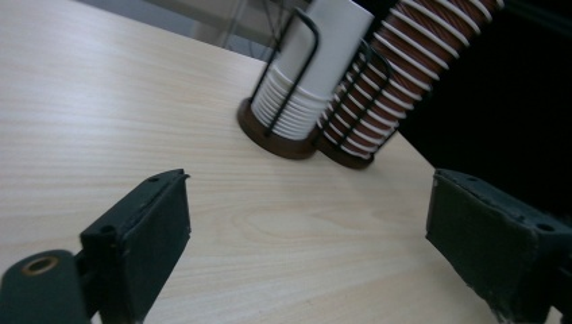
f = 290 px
Q: Which one's nearer, the spot at [185, 253] or the spot at [184, 107]? Answer in a sentence.
A: Between the spot at [185, 253] and the spot at [184, 107], the one that comes first in depth is the spot at [185, 253].
Q: In terms of distance from the camera, does the spot at [87, 104] exceed the spot at [371, 222]?
A: no
Q: Which object, the spot at [421, 246] or the spot at [414, 204], has more distance to the camera? Answer in a sentence.
A: Comparing the spot at [414, 204] and the spot at [421, 246], the more distant object is the spot at [414, 204].
Q: Taking depth into account, what's the distance between the spot at [421, 246] and the white cups at [324, 57]? Answer in a sentence.
A: The vector from the spot at [421, 246] to the white cups at [324, 57] has a length of 228 mm.
